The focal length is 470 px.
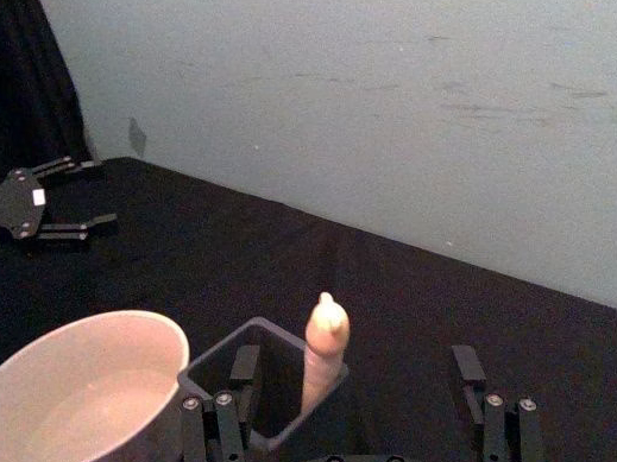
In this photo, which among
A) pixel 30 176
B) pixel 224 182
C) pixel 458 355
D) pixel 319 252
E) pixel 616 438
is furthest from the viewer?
pixel 224 182

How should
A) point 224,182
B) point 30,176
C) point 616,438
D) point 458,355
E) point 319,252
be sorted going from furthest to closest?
1. point 224,182
2. point 319,252
3. point 30,176
4. point 616,438
5. point 458,355

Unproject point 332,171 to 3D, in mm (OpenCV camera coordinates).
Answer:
(29, -72, 560)

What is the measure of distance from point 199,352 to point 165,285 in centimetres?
12.1

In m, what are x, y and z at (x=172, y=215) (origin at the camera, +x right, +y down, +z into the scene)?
(-0.187, -0.022, 0.660)

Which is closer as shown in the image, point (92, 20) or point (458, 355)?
point (458, 355)

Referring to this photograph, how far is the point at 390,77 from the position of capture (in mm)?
446

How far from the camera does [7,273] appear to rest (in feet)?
1.877

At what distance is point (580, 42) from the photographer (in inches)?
12.68

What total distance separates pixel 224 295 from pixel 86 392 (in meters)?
0.157

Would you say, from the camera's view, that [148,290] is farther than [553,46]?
Yes

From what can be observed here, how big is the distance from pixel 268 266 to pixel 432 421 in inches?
9.69

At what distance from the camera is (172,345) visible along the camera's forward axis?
332mm

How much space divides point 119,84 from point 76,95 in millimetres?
198

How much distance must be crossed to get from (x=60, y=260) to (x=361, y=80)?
0.421m

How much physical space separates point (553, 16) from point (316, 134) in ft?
0.931

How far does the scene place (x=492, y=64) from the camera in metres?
0.373

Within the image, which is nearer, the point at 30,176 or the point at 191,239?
the point at 30,176

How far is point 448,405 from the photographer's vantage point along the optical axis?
1.093 feet

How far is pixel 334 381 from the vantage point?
0.649 feet

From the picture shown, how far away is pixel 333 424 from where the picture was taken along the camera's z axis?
204 millimetres

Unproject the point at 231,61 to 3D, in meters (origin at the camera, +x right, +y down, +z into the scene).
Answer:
(-0.098, -0.217, 0.594)

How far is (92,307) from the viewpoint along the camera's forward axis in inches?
19.35
